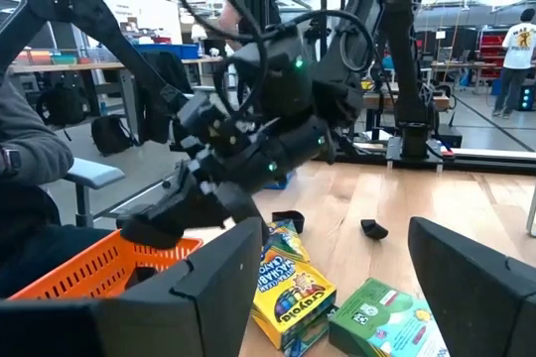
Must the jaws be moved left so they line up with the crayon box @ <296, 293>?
Yep.
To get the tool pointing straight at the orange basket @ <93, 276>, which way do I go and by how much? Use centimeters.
Left 22.0cm and down 14.4cm.
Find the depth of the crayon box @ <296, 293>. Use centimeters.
30.4cm.
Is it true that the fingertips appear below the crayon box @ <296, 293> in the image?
Nope.
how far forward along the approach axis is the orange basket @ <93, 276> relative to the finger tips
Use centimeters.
15.9cm.
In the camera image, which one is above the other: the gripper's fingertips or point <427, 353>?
The gripper's fingertips.
